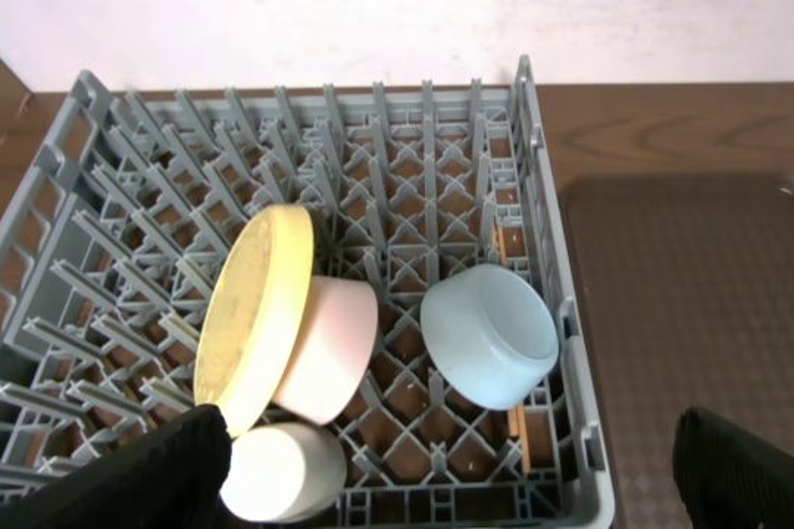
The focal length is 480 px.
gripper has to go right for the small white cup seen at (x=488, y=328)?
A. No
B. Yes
B
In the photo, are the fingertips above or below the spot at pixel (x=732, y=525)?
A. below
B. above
B
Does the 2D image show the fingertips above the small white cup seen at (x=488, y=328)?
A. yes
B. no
B
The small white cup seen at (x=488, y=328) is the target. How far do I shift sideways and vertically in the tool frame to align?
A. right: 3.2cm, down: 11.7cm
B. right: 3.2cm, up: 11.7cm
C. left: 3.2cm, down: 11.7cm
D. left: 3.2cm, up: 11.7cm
A
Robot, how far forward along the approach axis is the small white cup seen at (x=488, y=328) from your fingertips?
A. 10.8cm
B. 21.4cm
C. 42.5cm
B
